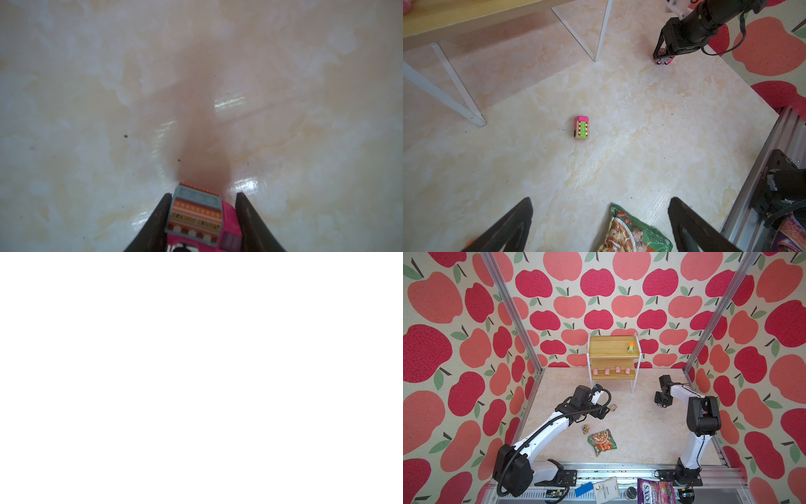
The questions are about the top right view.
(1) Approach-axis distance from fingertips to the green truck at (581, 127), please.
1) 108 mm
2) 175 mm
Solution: 2
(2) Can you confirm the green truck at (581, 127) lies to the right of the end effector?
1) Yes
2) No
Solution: 2
